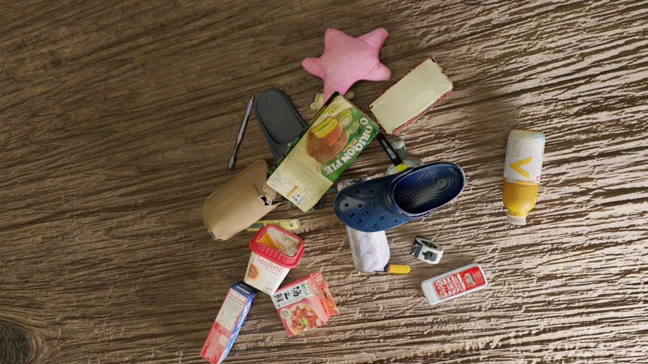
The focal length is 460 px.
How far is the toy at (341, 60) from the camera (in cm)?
99.5
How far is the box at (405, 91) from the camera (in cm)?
96.4
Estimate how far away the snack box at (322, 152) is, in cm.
96.8
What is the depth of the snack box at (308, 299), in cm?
109.4
